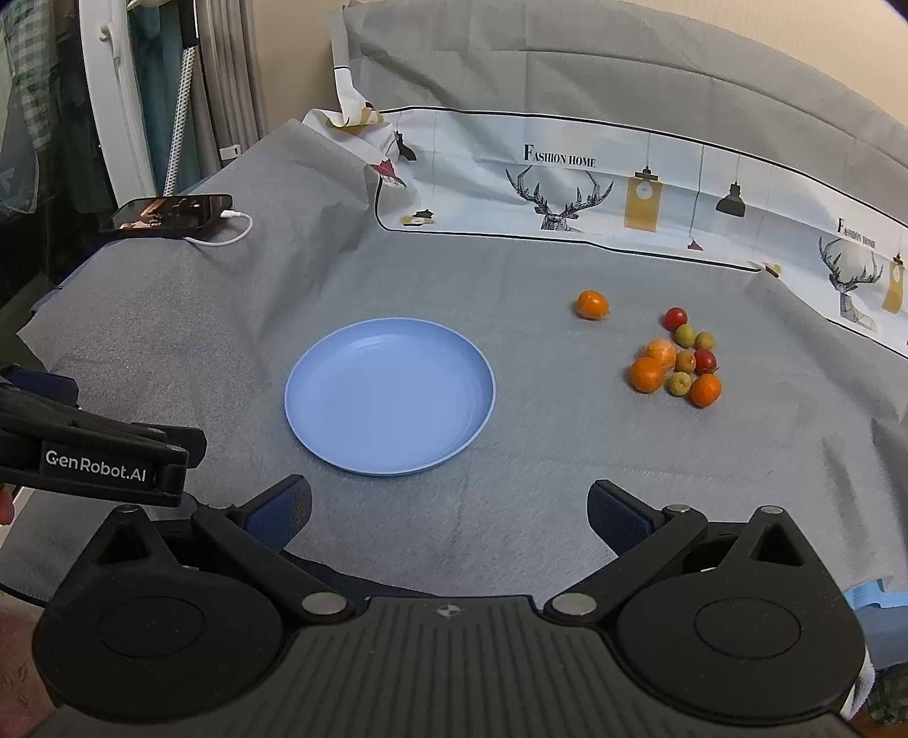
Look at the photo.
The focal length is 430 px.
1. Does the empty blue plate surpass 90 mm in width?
yes
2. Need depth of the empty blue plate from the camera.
409 mm
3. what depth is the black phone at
363 mm
